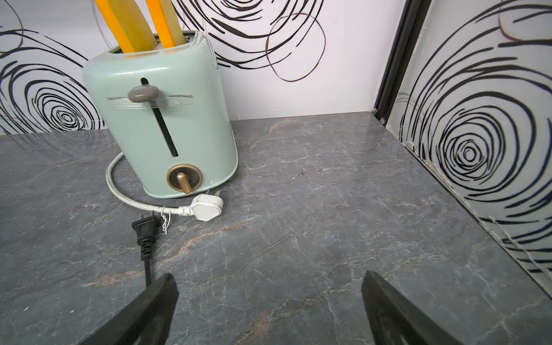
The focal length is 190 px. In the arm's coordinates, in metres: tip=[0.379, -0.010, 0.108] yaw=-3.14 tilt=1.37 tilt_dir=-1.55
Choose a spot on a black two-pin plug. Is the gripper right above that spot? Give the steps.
Black two-pin plug: at (146, 226)
Spot straight below the gripper: (278, 342)
Gap right in the image: about -0.152 m
Gap up in the image: about 0.095 m
Image right, in the arm's axes = (cos(yaw), sin(yaw)) = (cos(-3.14), sin(-3.14)) = (-1.000, -0.002)
Image up, in the arm's axes = (-sin(yaw), cos(yaw)) = (0.002, -1.000)
Move = gap right * image right + gap up * image up = -0.152 * (-1.000, -0.002) + 0.095 * (0.002, -1.000) = (0.152, -0.095) m
Goal = tip + move = (0.379, -0.010) + (0.152, -0.095) = (0.531, -0.105) m
Length of the move = sqrt(0.152^2 + (-0.095)^2) = 0.179 m
Lined up (within 0.02 m)? 0.179 >= 0.02, so no
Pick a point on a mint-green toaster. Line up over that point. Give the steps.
Mint-green toaster: at (156, 91)
Spot straight below the gripper: (278, 342)
Gap right in the image: about -0.098 m
Gap up in the image: about 0.125 m
Image right, in the arm's axes = (cos(yaw), sin(yaw)) = (cos(-3.14), sin(-3.14)) = (-1.000, -0.002)
Image up, in the arm's axes = (-sin(yaw), cos(yaw)) = (0.002, -1.000)
Move = gap right * image right + gap up * image up = -0.098 * (-1.000, -0.002) + 0.125 * (0.002, -1.000) = (0.098, -0.125) m
Goal = tip + move = (0.379, -0.010) + (0.098, -0.125) = (0.477, -0.135) m
Length of the move = sqrt(0.098^2 + (-0.125)^2) = 0.159 m
Lined up before the move (within 0.02 m)? 0.159 >= 0.02, so no
